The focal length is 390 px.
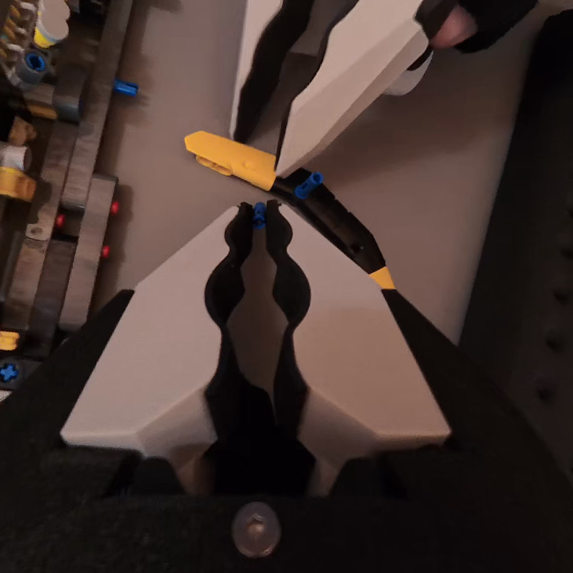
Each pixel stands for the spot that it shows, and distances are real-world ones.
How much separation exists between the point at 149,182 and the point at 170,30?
70mm

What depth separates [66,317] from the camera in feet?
0.395

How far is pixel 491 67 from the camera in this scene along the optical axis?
218 millimetres

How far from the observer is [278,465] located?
5.81 inches

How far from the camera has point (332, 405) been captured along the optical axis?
0.234 feet

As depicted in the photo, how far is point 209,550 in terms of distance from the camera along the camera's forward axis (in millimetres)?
50

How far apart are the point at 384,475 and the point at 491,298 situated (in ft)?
0.453

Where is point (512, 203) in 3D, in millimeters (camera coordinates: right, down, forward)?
(107, -41, 193)

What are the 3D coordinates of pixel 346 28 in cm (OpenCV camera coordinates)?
(1.8, -8.0, 11.6)

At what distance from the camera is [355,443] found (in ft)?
0.224

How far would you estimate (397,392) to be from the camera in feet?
0.245

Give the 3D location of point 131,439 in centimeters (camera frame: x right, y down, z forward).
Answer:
(-2.6, 2.4, 6.5)

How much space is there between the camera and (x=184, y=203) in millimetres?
149

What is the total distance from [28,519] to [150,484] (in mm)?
16

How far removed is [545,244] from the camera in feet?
0.601
